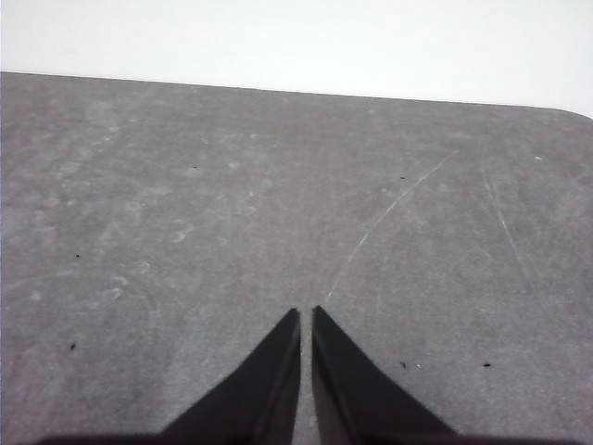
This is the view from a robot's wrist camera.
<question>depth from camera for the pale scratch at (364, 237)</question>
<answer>around 14.3 inches</answer>
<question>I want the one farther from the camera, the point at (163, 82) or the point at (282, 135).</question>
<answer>the point at (163, 82)</answer>
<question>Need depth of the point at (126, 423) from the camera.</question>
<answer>around 8.3 inches</answer>
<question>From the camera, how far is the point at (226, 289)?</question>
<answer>around 11.7 inches</answer>
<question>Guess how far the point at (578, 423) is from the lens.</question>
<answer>around 9.2 inches</answer>
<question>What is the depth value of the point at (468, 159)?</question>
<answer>around 20.5 inches</answer>
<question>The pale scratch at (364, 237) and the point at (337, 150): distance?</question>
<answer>around 7.1 inches</answer>
